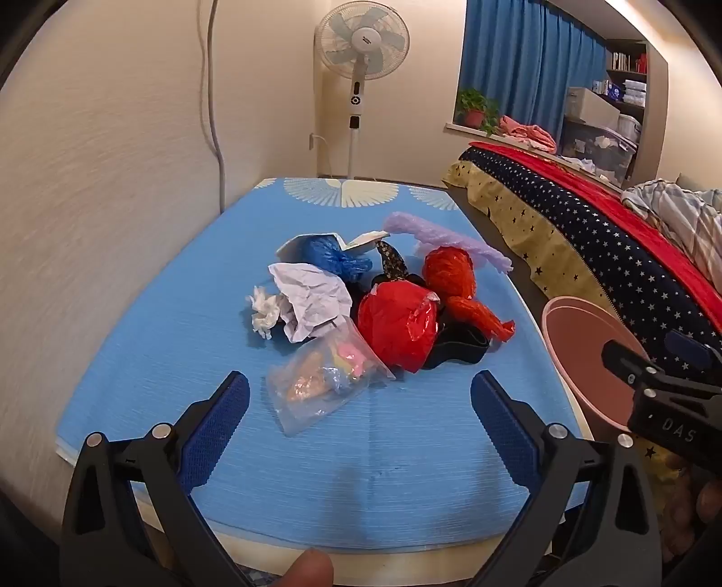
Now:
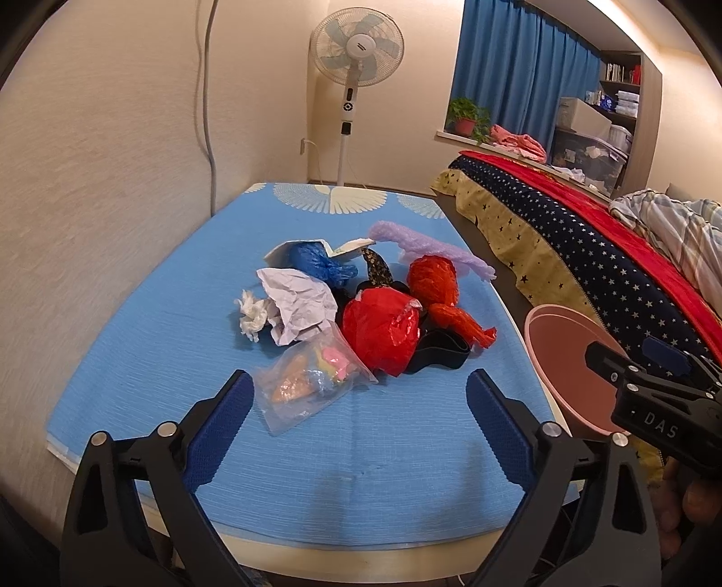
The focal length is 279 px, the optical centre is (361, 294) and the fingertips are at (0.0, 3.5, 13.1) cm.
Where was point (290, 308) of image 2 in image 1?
[304, 304]
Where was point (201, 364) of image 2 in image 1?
[216, 364]
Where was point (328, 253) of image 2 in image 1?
[341, 246]
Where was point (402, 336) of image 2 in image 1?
[420, 331]
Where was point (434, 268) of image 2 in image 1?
[451, 260]
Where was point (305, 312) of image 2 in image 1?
[319, 307]
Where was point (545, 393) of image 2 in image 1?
[564, 388]
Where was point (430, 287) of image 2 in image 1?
[447, 279]
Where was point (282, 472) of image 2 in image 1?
[301, 475]
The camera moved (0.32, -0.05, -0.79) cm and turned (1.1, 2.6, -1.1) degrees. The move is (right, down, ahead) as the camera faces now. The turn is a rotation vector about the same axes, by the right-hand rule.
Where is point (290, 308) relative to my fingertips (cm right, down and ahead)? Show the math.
Match in image 1: (304, 304)
Lens distortion: small
Corrected for the turn = (304, 304) rotated by (-1.1, -2.6, 1.1) degrees = (290, 308)
Parallax in x = 290 − 290 = 0 px, too small to triangulate
Depth by eye ≈ 24.8 cm
Right of the camera = (x − centre x) × depth / focal length = (290 − 361) × 24.8 / 279 = -6.3 cm
Down from the camera = (y − centre y) × depth / focal length = (308 − 294) × 24.8 / 279 = 1.2 cm
Offset = (right, down, depth) − fingertips = (-6.3, 1.2, 24.8) − (0.0, 3.5, 13.1) = (-6.3, -2.3, 11.7) cm
Is that point where the fingertips would close? no
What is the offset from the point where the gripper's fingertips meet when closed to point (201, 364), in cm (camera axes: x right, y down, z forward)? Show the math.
Match in image 1: (216, 364)
Lens distortion: too large to triangulate
Depth by eye ≈ 21.6 cm
Right of the camera ≈ -14.4 cm
Down from the camera ≈ 6.2 cm
Offset = (right, down, depth) − fingertips = (-14.4, 6.2, 21.6) − (0.0, 3.5, 13.1) = (-14.4, 2.7, 8.5) cm
Is that point where the fingertips would close? no
